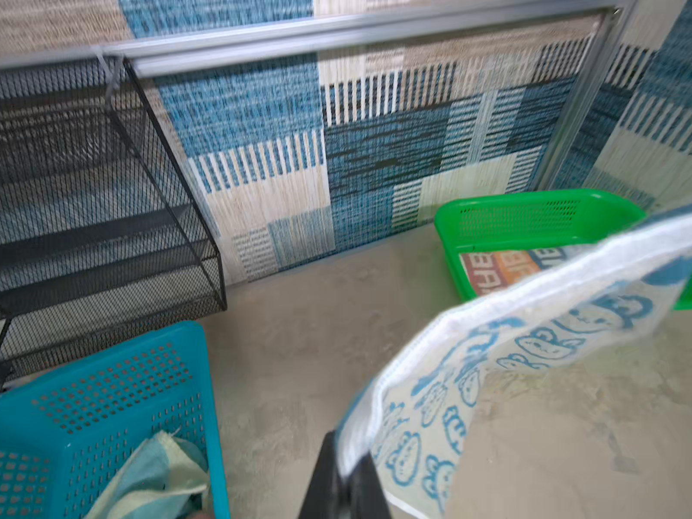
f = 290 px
### Depth estimate for the rumpled pale cloth at x=158, y=476, please.
(A) 1139 millimeters
(B) 2064 millimeters
(C) 347 millimeters
(D) 629 millimeters
C

### Find the distance between the perforated plastic blue basket at x=104, y=382 and the camera.
(A) 241 millimeters
(B) 395 millimeters
B

### How long would a straight line from the rumpled pale cloth at x=158, y=476 to the lettered towel at x=504, y=269 be?
(A) 986 millimeters
(B) 598 millimeters
B

### Work out how far the rounded green basket at x=531, y=198 is from the perforated plastic blue basket at x=104, y=382.
(A) 417 millimeters
(B) 765 millimeters
(C) 1403 millimeters
B

### Which sits closer to the camera, the surface at x=475, y=166 or the lettered towel at x=504, y=269, in this frame?
(A) the lettered towel at x=504, y=269
(B) the surface at x=475, y=166
A

### How much distance lies between the surface at x=100, y=409 and the surface at x=458, y=260, point to point?
(A) 563 millimeters
(B) 284 millimeters
(C) 1118 millimeters
A

### Say the depth of the surface at x=27, y=100.
(A) 299 millimeters
(B) 626 millimeters
A

### The rounded green basket at x=531, y=198 is how far from the camera?
(A) 202 millimeters
(B) 120 millimeters
(C) 573 millimeters
(D) 340 millimeters
C

